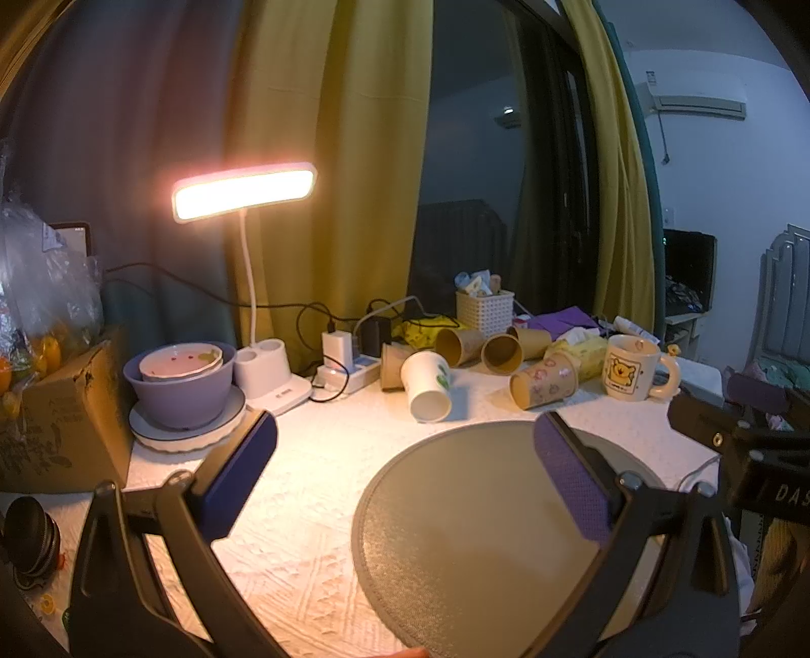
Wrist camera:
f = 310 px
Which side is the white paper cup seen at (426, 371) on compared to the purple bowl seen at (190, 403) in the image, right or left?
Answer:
right
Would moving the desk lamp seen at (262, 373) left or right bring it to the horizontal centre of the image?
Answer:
right
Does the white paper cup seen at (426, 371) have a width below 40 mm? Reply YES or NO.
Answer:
NO
